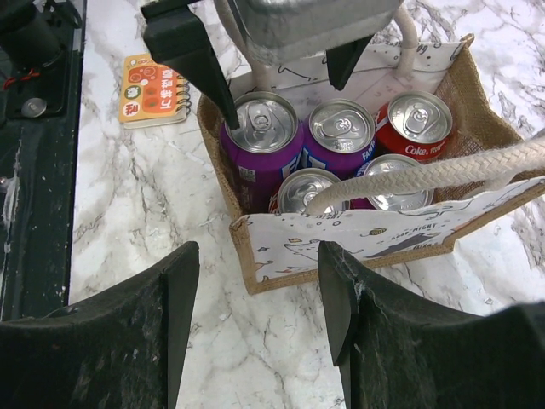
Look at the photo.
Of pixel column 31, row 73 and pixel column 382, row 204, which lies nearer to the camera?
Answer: That's pixel column 382, row 204.
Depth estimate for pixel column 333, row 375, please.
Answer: 308 millimetres.
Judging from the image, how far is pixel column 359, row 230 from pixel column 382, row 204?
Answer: About 38 millimetres, straight-line.
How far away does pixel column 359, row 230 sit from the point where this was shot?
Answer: About 225 millimetres from the camera.
